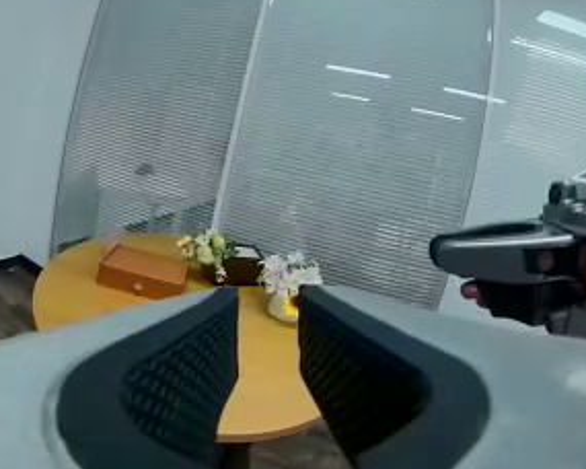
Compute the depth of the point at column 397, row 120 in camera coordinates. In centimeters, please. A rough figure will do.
128 cm

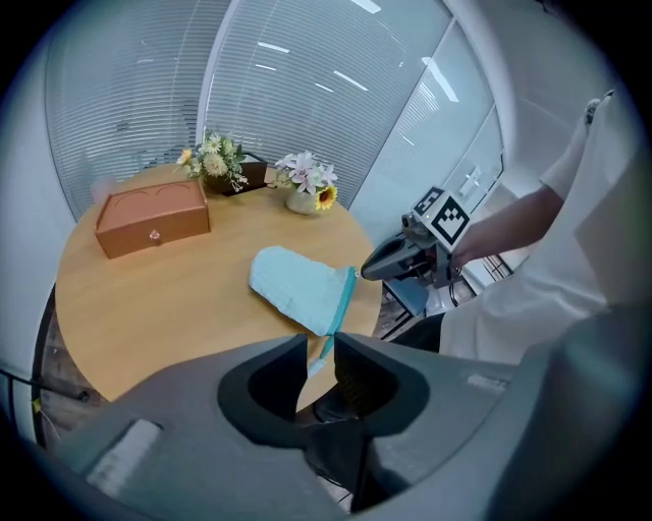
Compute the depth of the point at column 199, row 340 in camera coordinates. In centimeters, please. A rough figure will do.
18 cm

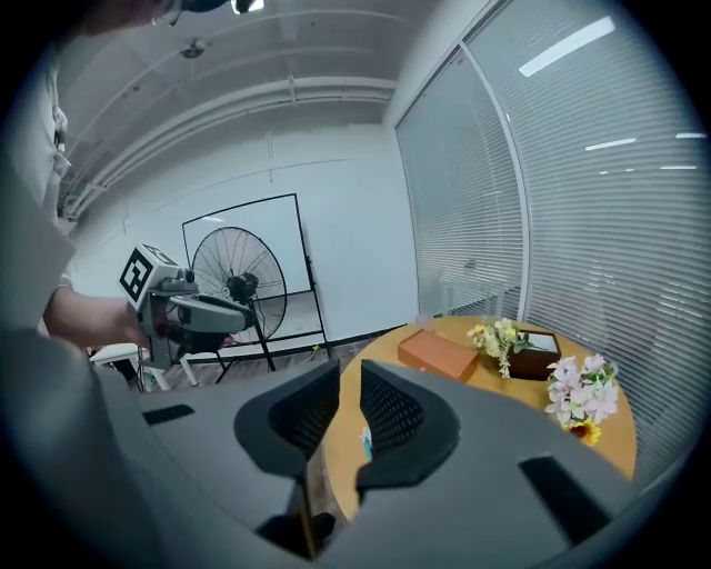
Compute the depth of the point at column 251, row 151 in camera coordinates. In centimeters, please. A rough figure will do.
149 cm

